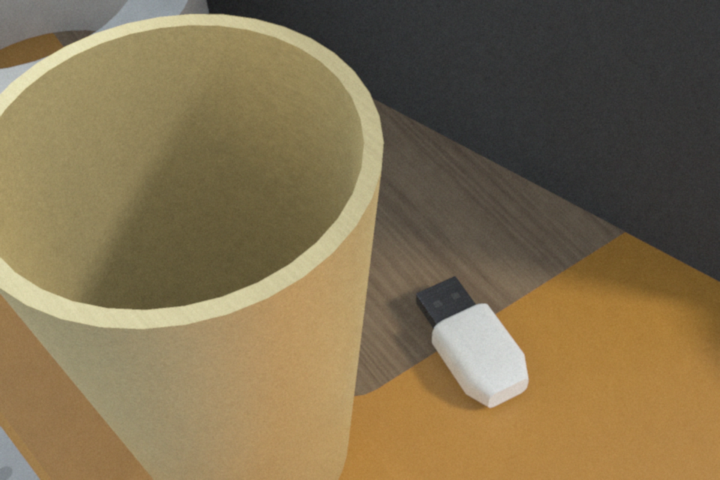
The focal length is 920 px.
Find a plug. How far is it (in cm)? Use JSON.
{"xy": [473, 343], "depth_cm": 22.6}
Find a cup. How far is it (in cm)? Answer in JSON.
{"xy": [191, 216], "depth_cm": 19.3}
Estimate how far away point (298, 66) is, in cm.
16.0
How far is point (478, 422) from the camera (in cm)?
22.4
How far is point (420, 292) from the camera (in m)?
0.239
